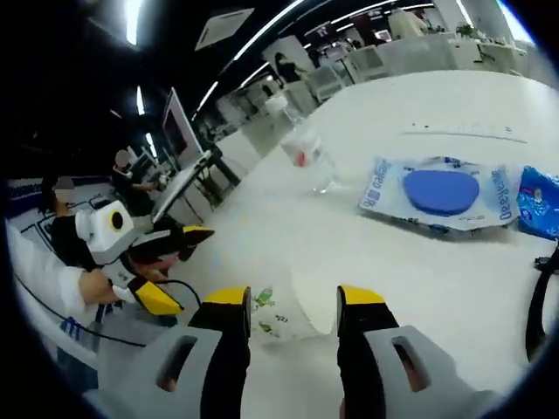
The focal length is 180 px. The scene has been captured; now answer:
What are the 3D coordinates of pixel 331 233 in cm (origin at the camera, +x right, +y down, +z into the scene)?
(5.7, 3.9, 24.1)

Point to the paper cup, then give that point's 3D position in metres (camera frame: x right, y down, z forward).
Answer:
[292, 316], at (0.002, 0.093, 0.132)

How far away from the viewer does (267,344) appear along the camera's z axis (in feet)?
0.552

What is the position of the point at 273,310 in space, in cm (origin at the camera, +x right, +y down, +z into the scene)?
(-1.3, 9.2, 14.0)

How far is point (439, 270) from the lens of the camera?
0.125 metres

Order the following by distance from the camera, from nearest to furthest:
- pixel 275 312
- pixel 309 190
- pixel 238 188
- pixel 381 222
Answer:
pixel 275 312 < pixel 381 222 < pixel 309 190 < pixel 238 188

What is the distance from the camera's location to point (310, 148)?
257 millimetres

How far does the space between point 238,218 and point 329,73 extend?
8.752 ft

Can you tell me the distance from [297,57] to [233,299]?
5.720 meters

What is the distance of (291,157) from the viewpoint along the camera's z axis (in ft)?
0.907

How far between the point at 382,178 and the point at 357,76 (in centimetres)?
370.2

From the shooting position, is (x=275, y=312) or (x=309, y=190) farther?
(x=309, y=190)

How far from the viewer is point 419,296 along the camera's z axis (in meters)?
0.122

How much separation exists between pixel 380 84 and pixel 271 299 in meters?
0.873

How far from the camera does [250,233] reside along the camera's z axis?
34.9 cm

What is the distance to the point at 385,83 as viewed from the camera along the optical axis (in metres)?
0.586

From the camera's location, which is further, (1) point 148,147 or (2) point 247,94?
(2) point 247,94

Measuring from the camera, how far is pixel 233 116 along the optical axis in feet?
15.194
